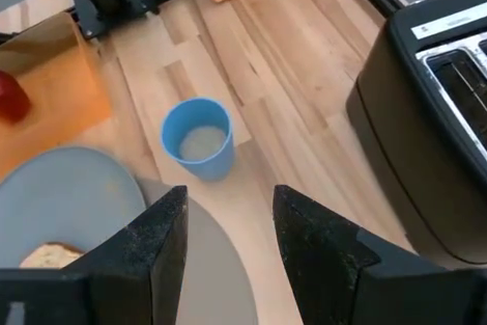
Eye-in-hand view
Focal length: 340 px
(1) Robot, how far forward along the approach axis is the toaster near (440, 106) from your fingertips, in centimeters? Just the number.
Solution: 16.2
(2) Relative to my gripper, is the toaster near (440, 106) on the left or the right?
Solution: right
